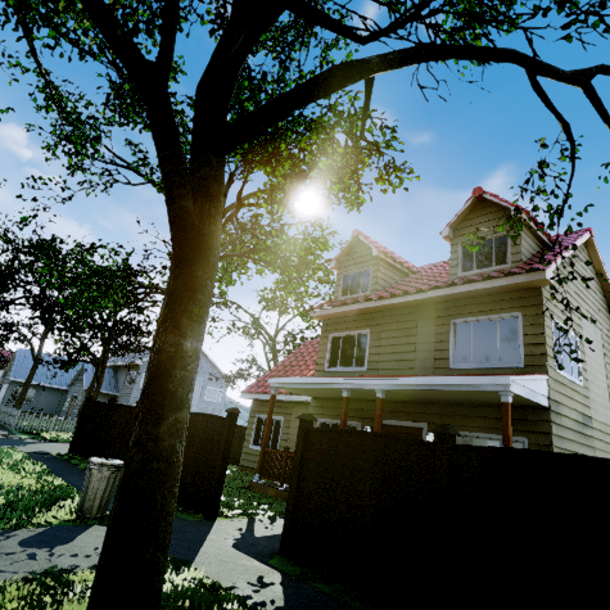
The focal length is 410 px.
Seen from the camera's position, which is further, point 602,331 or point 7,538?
point 602,331

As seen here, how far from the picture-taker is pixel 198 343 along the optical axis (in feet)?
16.1

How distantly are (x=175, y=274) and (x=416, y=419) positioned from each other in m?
8.89

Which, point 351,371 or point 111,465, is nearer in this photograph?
point 111,465

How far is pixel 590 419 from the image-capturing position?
11.0m

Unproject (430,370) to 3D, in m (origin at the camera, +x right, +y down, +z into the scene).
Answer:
(3.62, 1.84, 11.79)

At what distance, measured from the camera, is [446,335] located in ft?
38.5

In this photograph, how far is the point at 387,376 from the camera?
10352mm

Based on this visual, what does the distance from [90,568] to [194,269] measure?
405 cm

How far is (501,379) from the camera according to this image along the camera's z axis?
26.9 ft

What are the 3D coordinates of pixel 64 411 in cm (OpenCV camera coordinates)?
(-2443, 1069, 4435)

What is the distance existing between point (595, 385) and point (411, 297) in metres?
5.78

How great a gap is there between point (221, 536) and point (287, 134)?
10.3 m

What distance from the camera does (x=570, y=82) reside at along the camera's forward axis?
6757mm

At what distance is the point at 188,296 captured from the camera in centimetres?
489

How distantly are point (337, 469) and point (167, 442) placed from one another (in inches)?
136

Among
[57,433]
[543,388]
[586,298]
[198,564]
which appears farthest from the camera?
[57,433]

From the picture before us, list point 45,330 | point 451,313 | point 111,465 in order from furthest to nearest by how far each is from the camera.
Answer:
1. point 45,330
2. point 451,313
3. point 111,465

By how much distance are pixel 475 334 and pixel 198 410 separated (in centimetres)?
3855

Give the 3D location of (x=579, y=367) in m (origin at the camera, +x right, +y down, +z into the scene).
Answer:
(7.53, 1.70, 11.09)

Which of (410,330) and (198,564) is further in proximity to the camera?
(410,330)

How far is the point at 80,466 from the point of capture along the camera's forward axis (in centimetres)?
1490

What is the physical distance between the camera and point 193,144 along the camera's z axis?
554 centimetres
